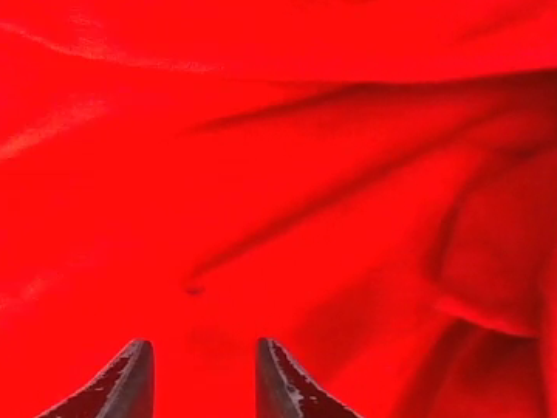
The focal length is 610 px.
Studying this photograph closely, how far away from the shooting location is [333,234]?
0.152 meters

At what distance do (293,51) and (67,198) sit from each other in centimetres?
6.3

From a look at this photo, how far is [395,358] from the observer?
165 mm

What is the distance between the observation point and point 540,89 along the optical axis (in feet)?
0.484

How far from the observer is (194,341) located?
0.160 metres

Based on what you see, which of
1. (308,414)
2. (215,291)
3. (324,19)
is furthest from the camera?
(215,291)

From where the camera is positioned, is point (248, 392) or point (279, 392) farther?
point (248, 392)

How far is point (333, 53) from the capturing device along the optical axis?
13.1 cm

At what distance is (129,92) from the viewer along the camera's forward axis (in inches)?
5.37

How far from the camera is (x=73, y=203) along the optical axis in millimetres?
145

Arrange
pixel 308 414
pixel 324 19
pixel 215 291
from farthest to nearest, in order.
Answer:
1. pixel 215 291
2. pixel 324 19
3. pixel 308 414

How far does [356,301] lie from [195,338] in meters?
0.044

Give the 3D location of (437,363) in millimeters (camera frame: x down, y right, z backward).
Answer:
(42, 43, -166)

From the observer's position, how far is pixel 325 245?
0.152 metres

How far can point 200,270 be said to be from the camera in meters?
0.154

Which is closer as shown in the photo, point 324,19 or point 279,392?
point 279,392

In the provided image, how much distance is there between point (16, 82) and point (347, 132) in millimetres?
78

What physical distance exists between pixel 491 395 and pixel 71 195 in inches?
4.58

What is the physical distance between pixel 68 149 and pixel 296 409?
0.080 m

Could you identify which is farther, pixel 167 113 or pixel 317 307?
pixel 317 307

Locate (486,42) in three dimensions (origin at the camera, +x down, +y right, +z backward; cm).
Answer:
(-3.1, 3.9, -12.2)

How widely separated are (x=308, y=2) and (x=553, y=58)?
0.049 meters

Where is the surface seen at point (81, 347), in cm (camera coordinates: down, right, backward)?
(3.8, -5.4, -15.8)
